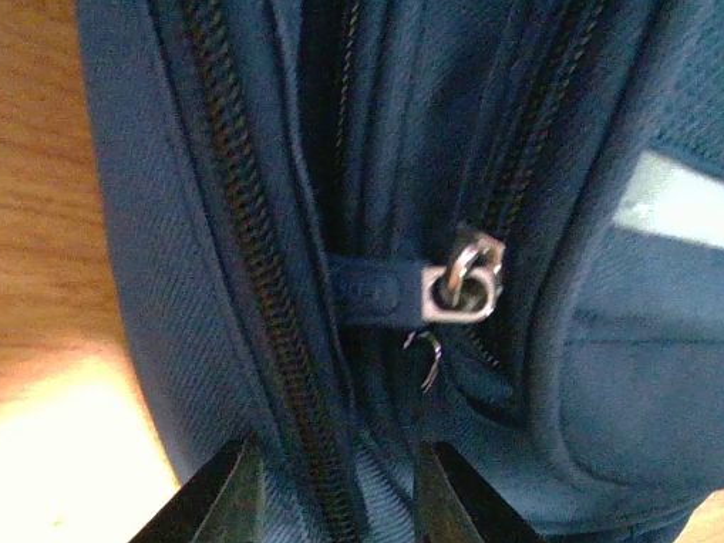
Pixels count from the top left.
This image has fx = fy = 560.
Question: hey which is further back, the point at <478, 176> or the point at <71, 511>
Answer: the point at <71, 511>

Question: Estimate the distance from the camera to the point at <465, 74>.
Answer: 8.5 centimeters

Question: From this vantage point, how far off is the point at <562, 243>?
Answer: 8.4 centimeters

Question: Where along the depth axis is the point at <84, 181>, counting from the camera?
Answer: 10.0 centimeters

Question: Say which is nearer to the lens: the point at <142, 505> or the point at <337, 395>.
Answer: the point at <337, 395>

